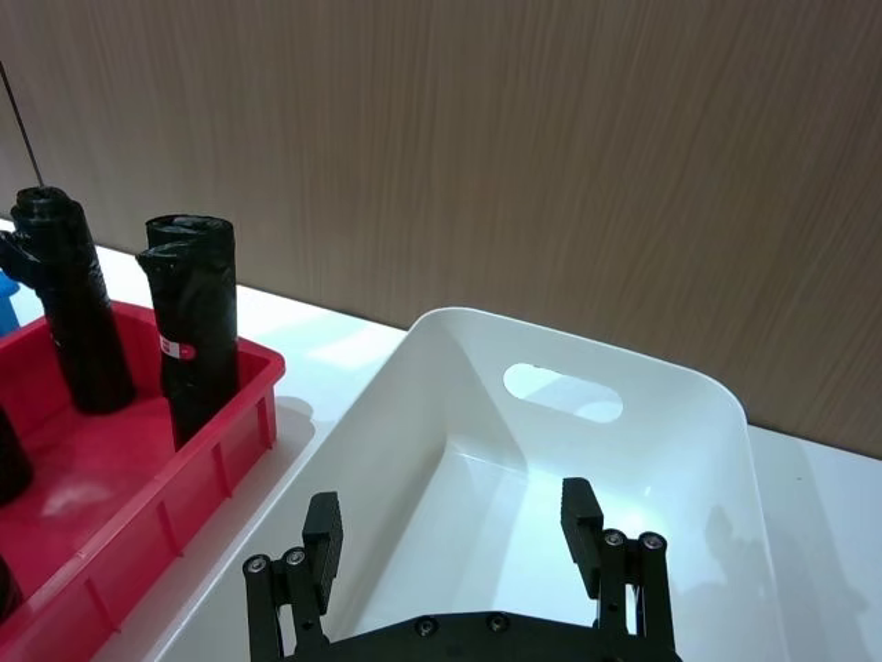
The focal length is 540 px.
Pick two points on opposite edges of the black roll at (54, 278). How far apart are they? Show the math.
Actual size ≈ 16.1 cm
Opposite edges: (26, 188), (97, 413)
Size in pixels = √((97 - 26)² + (413 - 188)²) = 236 px
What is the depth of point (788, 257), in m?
0.383
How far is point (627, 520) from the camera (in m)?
0.362
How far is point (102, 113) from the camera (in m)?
0.510
